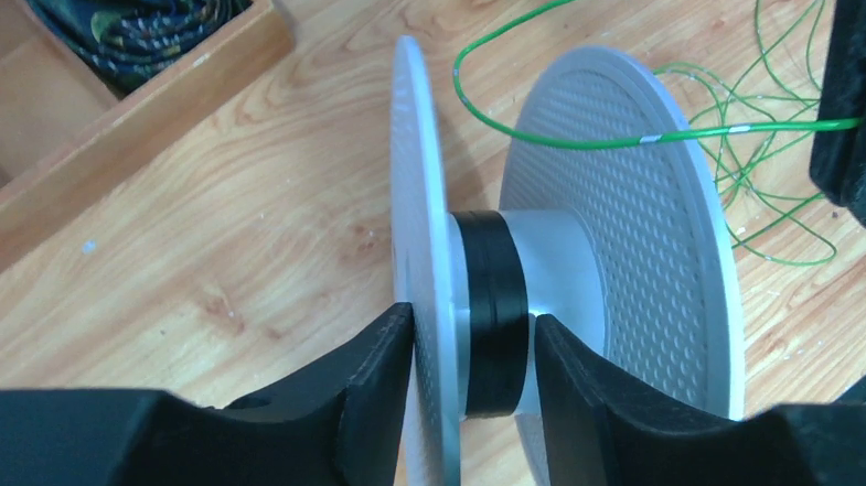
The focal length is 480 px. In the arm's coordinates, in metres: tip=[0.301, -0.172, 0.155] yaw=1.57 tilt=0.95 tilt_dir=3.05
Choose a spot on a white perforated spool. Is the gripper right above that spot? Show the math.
White perforated spool: pixel (638, 194)
Where the gripper would land: (473, 318)
Offset right in the picture ≈ 0.046 m
Offset up in the picture ≈ 0.038 m
Picture right, in the arm's axes = (cos(yaw), sin(yaw)) = (cos(1.57), sin(1.57)) = (0.001, 1.000)
Picture up, in the arm's axes = (-sin(yaw), cos(yaw)) = (-1.000, 0.001)
Move = offset right * picture right + offset up * picture up = 0.046 * (0.001, 1.000) + 0.038 * (-1.000, 0.001) = (-0.038, 0.046) m
Target = tip + move = (0.301, -0.172) + (-0.038, 0.046) = (0.263, -0.126) m
Length of the move = sqrt((-0.038)^2 + 0.046^2) = 0.060 m
Lined up (within 0.02 m)? 0.060 >= 0.02, so no
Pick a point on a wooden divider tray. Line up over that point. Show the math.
Wooden divider tray: pixel (83, 138)
Where the gripper would land: (473, 318)
Offset right in the picture ≈ -0.176 m
Offset up in the picture ≈ 0.078 m
Picture right, in the arm's axes = (cos(yaw), sin(yaw)) = (cos(1.57), sin(1.57)) = (0.001, 1.000)
Picture up, in the arm's axes = (-sin(yaw), cos(yaw)) = (-1.000, 0.001)
Move = offset right * picture right + offset up * picture up = -0.176 * (0.001, 1.000) + 0.078 * (-1.000, 0.001) = (-0.078, -0.176) m
Target = tip + move = (0.301, -0.172) + (-0.078, -0.176) = (0.223, -0.348) m
Length of the move = sqrt((-0.078)^2 + (-0.176)^2) = 0.193 m
Lined up before moving (within 0.02 m)? 0.193 >= 0.02, so no
